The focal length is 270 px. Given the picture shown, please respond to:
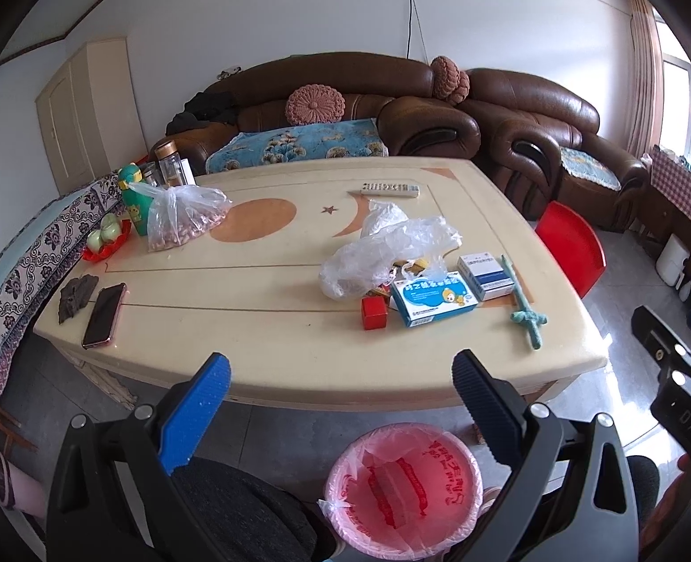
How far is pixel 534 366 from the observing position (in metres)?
0.283

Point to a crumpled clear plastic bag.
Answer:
(387, 255)

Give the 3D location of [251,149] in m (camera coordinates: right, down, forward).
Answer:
(-0.488, -0.686, 1.250)

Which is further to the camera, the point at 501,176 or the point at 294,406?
the point at 501,176

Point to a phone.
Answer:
(104, 315)

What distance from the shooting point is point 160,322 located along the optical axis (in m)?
0.377

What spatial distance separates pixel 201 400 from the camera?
0.276ft

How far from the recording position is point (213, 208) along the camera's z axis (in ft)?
1.809

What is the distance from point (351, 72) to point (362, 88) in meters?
0.138

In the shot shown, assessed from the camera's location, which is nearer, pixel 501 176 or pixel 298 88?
pixel 501 176

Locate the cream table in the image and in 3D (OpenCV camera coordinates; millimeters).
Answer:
[263, 313], at (-120, 47, 385)

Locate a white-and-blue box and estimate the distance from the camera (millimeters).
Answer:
(487, 275), 381 millimeters

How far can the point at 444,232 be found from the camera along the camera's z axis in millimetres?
322

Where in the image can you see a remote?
(389, 189)

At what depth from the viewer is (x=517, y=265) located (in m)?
0.423

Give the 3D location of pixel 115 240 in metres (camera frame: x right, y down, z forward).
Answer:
(-0.632, -0.111, 0.549)

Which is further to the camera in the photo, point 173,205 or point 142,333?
point 173,205

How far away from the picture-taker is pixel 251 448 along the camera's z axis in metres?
0.633

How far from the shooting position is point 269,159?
122.7 centimetres

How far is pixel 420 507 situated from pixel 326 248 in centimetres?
60.6

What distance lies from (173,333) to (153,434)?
14.39 inches

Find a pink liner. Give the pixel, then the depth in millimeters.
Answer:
(405, 486), 511 millimeters

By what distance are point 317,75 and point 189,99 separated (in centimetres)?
121.9
